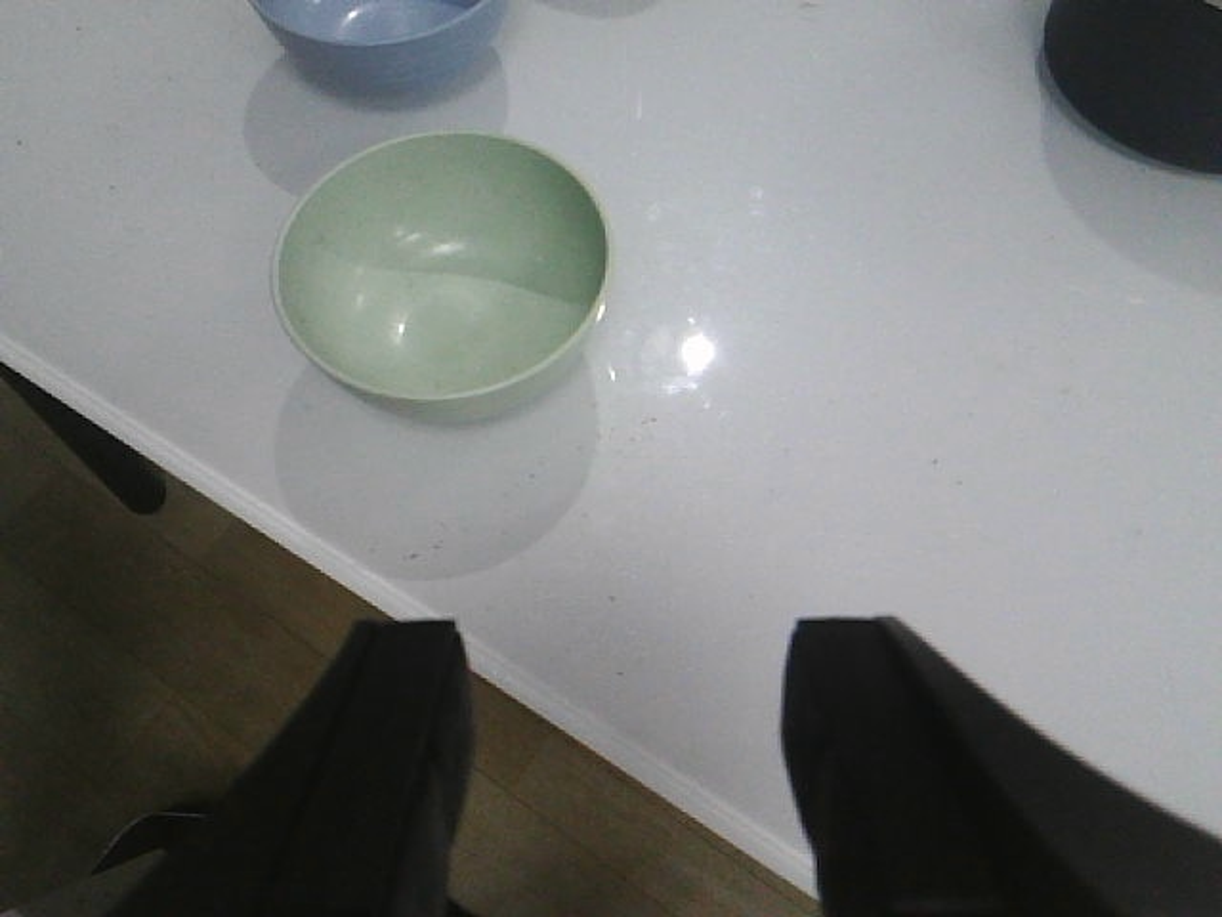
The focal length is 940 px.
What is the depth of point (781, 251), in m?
0.446
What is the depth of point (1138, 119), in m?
0.458
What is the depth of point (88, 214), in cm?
45.9
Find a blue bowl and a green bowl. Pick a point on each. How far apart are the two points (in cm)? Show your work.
Blue bowl: at (363, 46), depth ~ 43.7 cm
Green bowl: at (440, 276), depth ~ 42.5 cm
Gap across the image ~ 11.3 cm
Depth gap = 43.7 - 42.5 = 1.2 cm
Total distance = sqrt(gap across the image**2 + depth gap**2) = sqrt(11.3**2 + 1.2**2) = 11.4 cm
